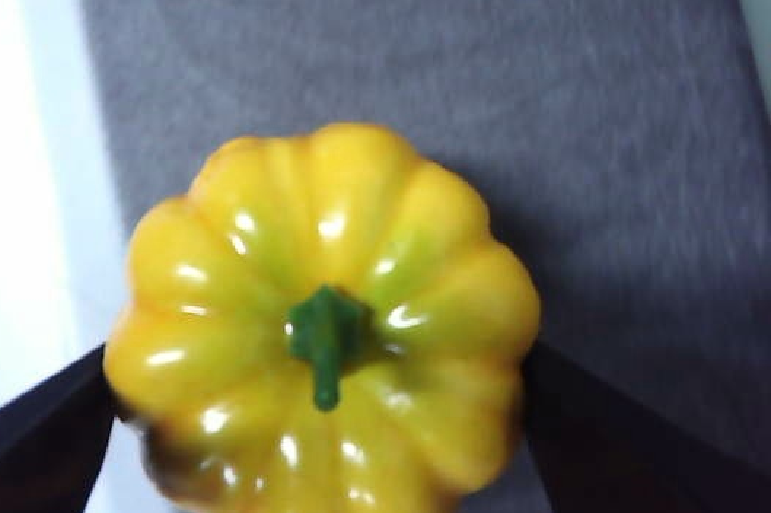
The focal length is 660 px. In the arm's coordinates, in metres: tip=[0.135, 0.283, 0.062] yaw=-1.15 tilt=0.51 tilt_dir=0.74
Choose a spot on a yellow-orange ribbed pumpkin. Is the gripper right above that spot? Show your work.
Yellow-orange ribbed pumpkin: at (319, 340)
Where the gripper would land: (321, 362)
Error right in the picture: about 0.004 m
Error up in the picture: about 0.007 m
Picture right, in the arm's axes = (cos(yaw), sin(yaw)) = (cos(-1.15), sin(-1.15)) = (0.408, -0.913)
Picture up, in the arm's axes = (-sin(yaw), cos(yaw)) = (0.913, 0.408)
Move = error right * picture right + error up * picture up = 0.004 * (0.408, -0.913) + 0.007 * (0.913, 0.408) = (0.008, -0.001) m
Target = tip + move = (0.135, 0.283) + (0.008, -0.001) = (0.143, 0.282) m
Length of the move = sqrt(0.008^2 + (-0.001)^2) = 0.008 m
Lined up (within 0.02 m)? 0.008 < 0.02, so yes
